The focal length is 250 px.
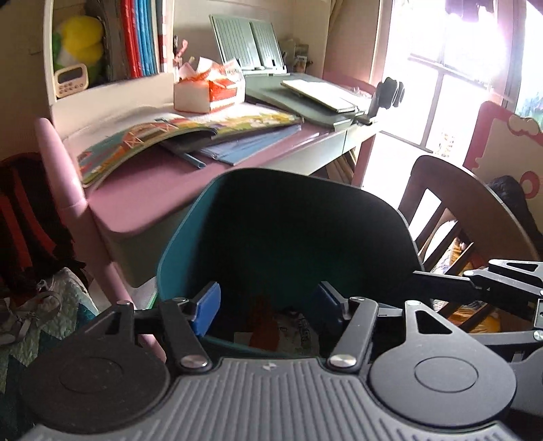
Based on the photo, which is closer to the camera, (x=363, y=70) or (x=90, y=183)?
(x=90, y=183)

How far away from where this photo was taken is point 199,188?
0.276 metres

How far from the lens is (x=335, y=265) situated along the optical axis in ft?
1.167

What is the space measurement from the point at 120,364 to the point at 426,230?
0.507 meters

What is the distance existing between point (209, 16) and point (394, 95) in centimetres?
59.9

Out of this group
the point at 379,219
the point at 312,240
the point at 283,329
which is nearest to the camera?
the point at 379,219

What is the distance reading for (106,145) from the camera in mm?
287

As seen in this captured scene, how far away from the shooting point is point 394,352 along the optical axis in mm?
57

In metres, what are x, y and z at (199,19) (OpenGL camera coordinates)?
(-0.231, 0.682, -0.610)

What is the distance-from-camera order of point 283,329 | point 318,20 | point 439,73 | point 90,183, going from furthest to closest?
point 439,73 > point 318,20 > point 283,329 > point 90,183

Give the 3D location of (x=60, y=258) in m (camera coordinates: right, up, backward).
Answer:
(-0.583, -0.091, -0.528)

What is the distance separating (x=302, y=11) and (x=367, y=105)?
73.9 centimetres

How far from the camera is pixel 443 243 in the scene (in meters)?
0.376

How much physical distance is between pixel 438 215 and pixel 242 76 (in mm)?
483

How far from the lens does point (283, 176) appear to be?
0.312m

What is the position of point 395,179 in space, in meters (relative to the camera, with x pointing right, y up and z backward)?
(1.097, 0.407, -1.989)

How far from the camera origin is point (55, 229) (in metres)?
0.502

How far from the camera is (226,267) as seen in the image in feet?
1.139

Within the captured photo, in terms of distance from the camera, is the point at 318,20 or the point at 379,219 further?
the point at 318,20

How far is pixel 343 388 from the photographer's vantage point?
4.8cm

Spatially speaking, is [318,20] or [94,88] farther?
[318,20]

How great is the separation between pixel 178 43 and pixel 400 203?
659 millimetres

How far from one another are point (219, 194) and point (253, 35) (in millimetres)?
765
